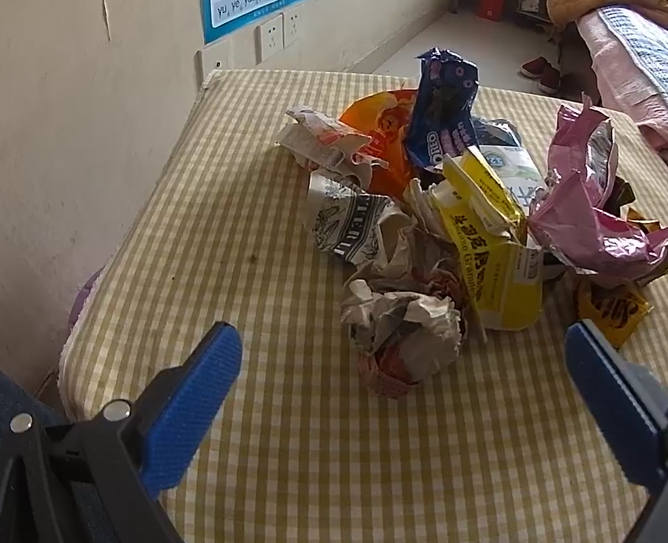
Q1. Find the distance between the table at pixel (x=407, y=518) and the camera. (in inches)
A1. Approx. 6.6 inches

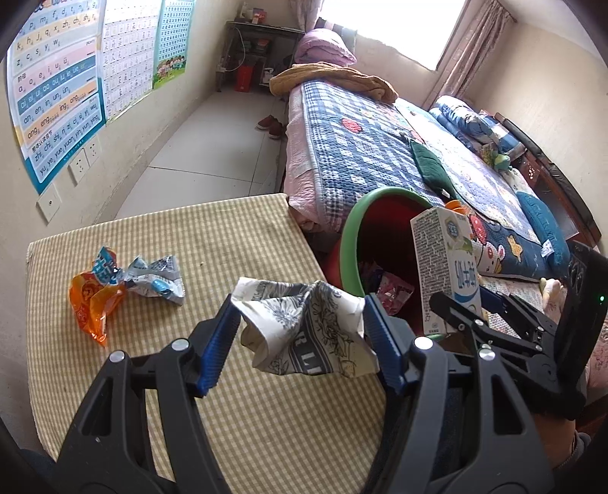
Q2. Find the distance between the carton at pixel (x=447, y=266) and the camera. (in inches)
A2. Approx. 6.3 inches

